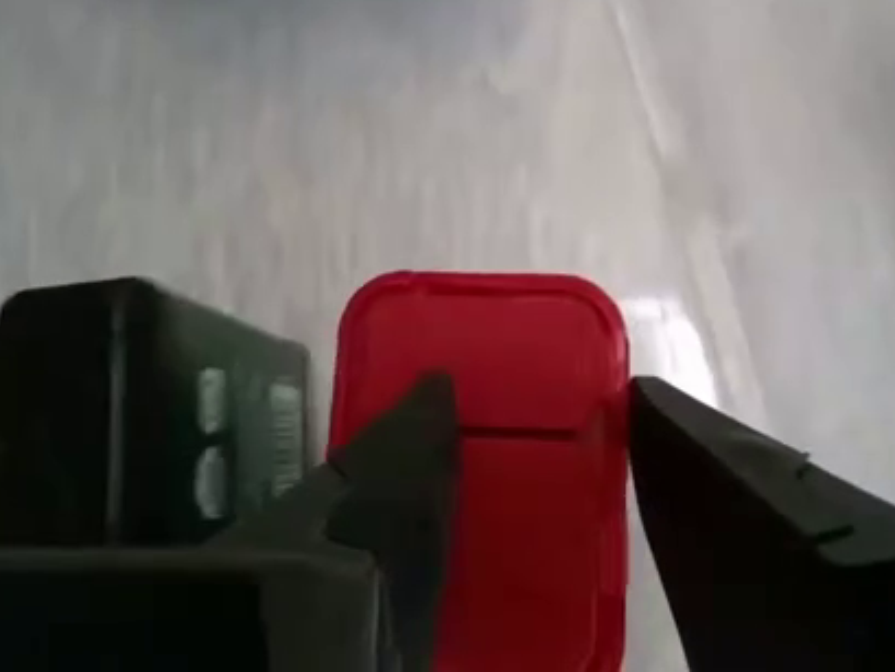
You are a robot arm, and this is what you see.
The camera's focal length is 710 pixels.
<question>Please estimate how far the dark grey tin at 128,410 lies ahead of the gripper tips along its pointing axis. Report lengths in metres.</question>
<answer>Roughly 0.005 metres.</answer>
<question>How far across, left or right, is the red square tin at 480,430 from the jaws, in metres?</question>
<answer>0.010 metres to the left or so.</answer>
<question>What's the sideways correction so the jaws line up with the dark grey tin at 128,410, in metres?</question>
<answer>Best guess: 0.068 metres to the left.</answer>
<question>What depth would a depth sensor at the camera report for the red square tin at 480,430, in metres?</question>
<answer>It's roughly 0.107 metres from the lens.</answer>
